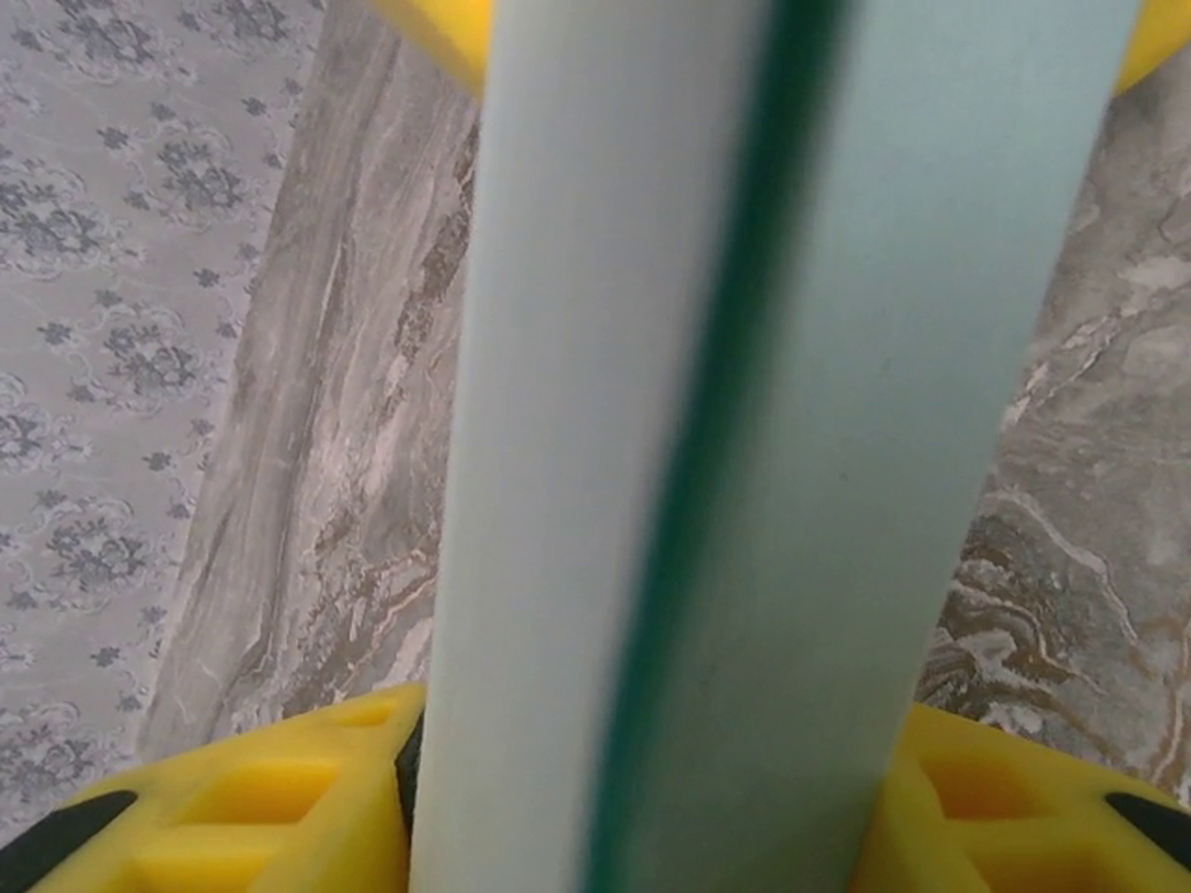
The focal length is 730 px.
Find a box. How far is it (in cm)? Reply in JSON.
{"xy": [745, 466], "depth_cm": 5.0}
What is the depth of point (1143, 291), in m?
0.12
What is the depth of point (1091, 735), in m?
0.11
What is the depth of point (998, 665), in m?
0.12
